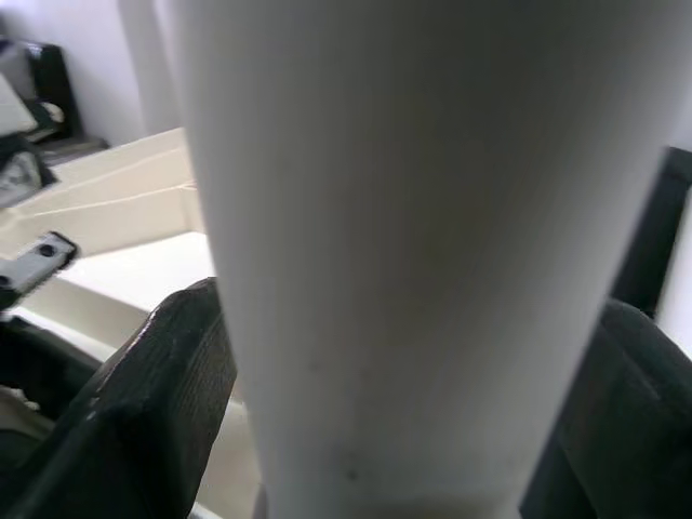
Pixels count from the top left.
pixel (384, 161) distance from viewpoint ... 5 cm
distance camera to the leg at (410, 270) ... 5 cm
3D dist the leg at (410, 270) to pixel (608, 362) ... 4 cm
